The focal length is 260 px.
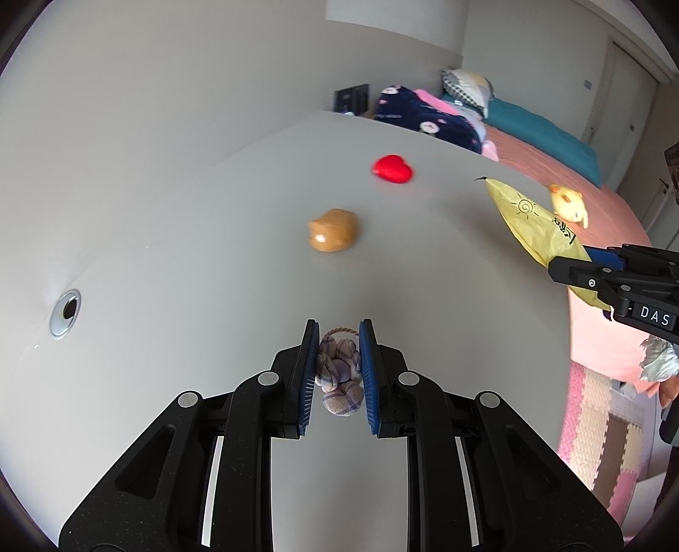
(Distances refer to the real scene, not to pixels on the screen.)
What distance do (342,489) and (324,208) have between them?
0.796ft

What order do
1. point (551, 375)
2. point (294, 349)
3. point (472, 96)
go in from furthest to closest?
point (472, 96) > point (551, 375) > point (294, 349)

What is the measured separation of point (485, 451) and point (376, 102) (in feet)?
2.73

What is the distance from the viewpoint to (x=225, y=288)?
0.20m

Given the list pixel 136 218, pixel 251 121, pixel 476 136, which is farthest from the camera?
pixel 476 136

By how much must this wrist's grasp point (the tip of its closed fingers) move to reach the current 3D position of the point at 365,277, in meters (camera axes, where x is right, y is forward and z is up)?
(0.020, 0.078, 0.030)

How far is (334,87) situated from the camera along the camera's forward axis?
1.580 ft

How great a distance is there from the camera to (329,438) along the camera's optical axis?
13.2 cm

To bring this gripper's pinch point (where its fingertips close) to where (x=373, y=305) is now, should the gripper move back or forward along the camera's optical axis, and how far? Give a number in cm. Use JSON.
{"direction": "forward", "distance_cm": 6.2}

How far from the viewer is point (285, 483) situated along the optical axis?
0.366ft

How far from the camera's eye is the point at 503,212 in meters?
0.16

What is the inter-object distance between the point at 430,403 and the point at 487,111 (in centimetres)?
198.4

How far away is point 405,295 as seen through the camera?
0.20m

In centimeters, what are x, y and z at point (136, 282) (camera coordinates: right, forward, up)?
(-19.3, 19.2, -1.0)

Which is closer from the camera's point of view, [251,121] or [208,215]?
[208,215]

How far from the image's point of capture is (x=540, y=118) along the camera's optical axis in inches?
50.20

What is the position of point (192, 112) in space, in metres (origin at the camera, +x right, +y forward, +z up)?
(-0.193, 0.254, 0.206)

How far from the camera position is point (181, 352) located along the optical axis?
0.16 m

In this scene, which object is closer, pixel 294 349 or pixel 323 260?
pixel 294 349

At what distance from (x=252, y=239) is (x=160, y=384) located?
0.487 ft

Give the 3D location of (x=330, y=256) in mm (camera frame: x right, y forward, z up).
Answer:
(-9, 221, 13)

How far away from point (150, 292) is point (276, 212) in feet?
0.49

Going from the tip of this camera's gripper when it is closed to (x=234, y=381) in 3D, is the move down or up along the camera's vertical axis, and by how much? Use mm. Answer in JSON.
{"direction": "down", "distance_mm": 37}

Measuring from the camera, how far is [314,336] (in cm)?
10.7

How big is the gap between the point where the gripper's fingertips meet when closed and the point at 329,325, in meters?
0.05

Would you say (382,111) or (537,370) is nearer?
(537,370)

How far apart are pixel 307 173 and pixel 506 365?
29.6 cm
